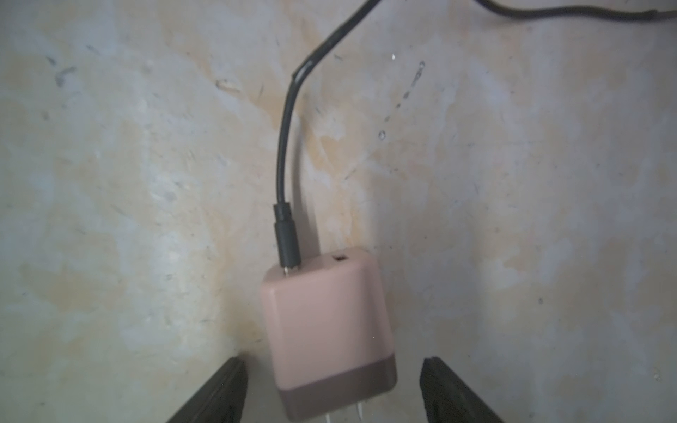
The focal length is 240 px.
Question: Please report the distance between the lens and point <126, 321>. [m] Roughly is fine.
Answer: 0.09 m

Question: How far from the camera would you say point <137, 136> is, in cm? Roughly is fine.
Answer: 8 cm

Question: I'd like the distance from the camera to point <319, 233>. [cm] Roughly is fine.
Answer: 10 cm

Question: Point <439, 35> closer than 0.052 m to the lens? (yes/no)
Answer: No

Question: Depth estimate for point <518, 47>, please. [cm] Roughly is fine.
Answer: 11 cm

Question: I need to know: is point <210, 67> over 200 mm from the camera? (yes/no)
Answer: No

